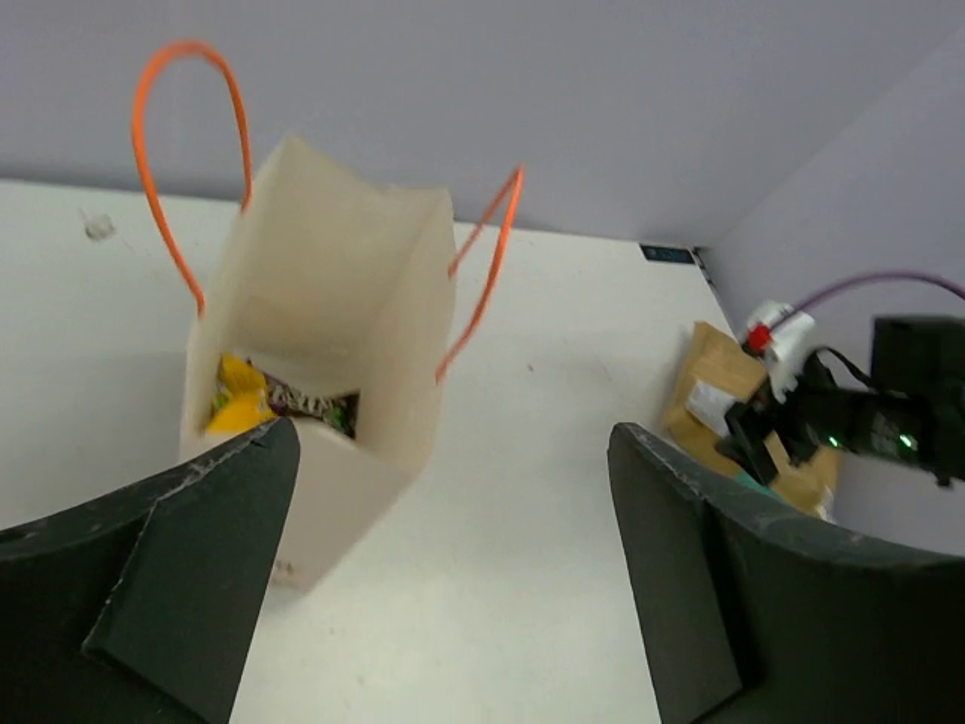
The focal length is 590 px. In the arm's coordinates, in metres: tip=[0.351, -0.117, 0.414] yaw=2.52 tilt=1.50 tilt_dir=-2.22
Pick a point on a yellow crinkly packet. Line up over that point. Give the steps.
Yellow crinkly packet: at (234, 395)
Spot straight below the gripper: (257, 661)
Error right in the image ~ -0.063 m
Error up in the image ~ 0.180 m
Image right, in the arm's axes = (cos(yaw), sin(yaw)) = (cos(2.52), sin(2.52)) = (-0.813, 0.582)
Image up, in the arm's axes = (-sin(yaw), cos(yaw)) = (-0.582, -0.813)
Move = error right * image right + error up * image up = -0.063 * (-0.813, 0.582) + 0.180 * (-0.582, -0.813) = (-0.054, -0.183) m
Target = tip + move = (0.351, -0.117) + (-0.054, -0.183) = (0.297, -0.300) m
Length of the move = sqrt((-0.054)**2 + (-0.183)**2) = 0.191 m
Lined up to begin with (within 0.02 m)? 0.191 >= 0.02, so no
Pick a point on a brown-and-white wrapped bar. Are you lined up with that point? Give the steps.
Brown-and-white wrapped bar: at (312, 404)
Spot straight below the gripper: (257, 661)
Error right in the image ~ 0.000 m
Error up in the image ~ 0.197 m
Image right, in the arm's axes = (cos(yaw), sin(yaw)) = (cos(2.52), sin(2.52)) = (-0.813, 0.582)
Image up, in the arm's axes = (-sin(yaw), cos(yaw)) = (-0.582, -0.813)
Move = error right * image right + error up * image up = 0.000 * (-0.813, 0.582) + 0.197 * (-0.582, -0.813) = (-0.115, -0.160) m
Target = tip + move = (0.351, -0.117) + (-0.115, -0.160) = (0.236, -0.277) m
Length of the move = sqrt((-0.115)**2 + (-0.160)**2) = 0.197 m
Lined up (within 0.02 m)? 0.197 >= 0.02, so no
